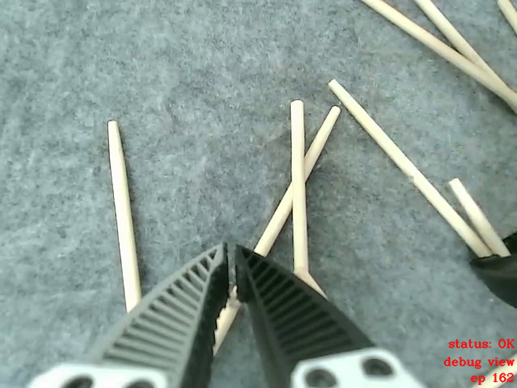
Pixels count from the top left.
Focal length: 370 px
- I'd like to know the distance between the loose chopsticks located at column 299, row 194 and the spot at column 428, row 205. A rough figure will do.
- 63 mm.
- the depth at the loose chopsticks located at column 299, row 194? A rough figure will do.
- 166 mm.
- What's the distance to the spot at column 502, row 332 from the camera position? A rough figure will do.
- 172 mm.
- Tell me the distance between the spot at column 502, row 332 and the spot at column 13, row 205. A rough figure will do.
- 229 mm.
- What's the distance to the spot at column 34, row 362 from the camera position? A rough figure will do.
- 151 mm.
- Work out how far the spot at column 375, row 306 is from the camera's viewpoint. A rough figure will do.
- 165 mm.
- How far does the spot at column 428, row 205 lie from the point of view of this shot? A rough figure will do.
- 175 mm.
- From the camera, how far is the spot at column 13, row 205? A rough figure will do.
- 158 mm.
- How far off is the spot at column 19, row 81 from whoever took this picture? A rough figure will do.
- 165 mm.
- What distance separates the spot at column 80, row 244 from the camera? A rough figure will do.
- 159 mm.
